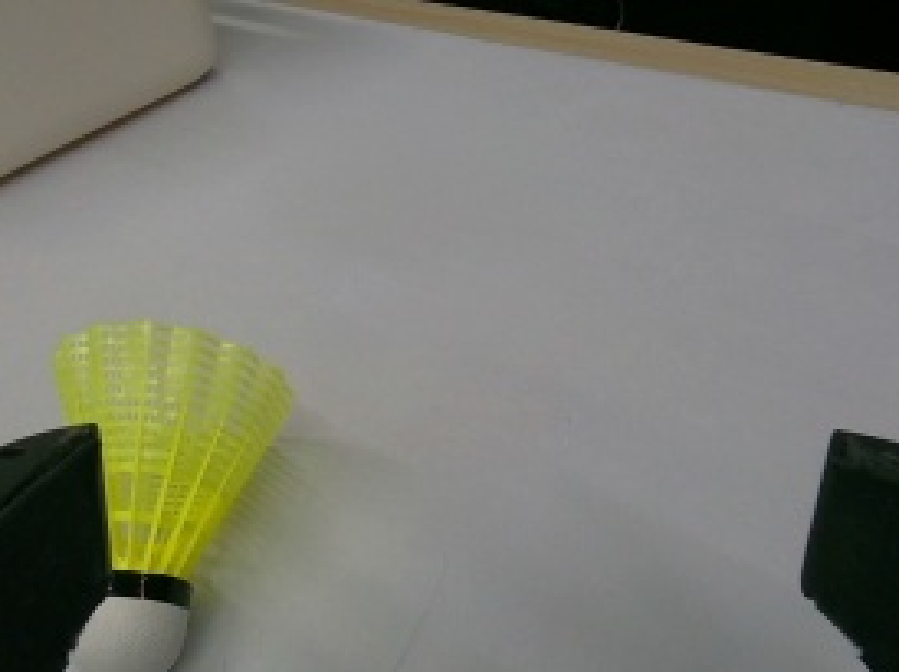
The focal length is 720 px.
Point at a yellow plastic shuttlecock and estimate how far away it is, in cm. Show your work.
Location: (182, 398)
Edge pixels: (170, 326), (187, 614)
Size in pixels = sqrt((187 - 170)^2 + (614 - 326)^2) = 289 px
Physical size: about 6.9 cm
Distance from the camera = focal length * physical size / size in pixels = 720 * 6.9 / 289 = 17.2 cm
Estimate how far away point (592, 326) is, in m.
0.23
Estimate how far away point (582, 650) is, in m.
0.16
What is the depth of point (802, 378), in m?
0.21
